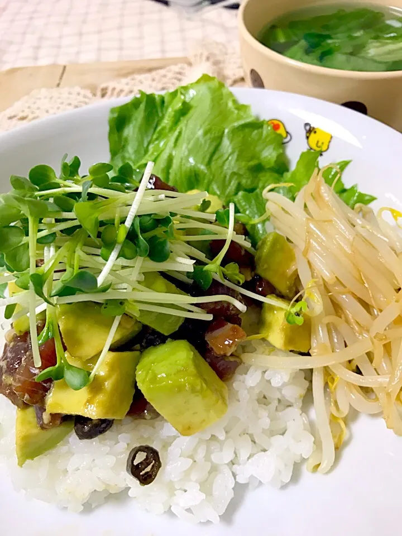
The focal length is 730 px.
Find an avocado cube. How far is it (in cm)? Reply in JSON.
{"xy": [182, 386], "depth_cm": 21.4}
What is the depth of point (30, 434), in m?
0.229
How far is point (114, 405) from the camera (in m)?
0.220
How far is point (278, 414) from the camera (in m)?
0.252
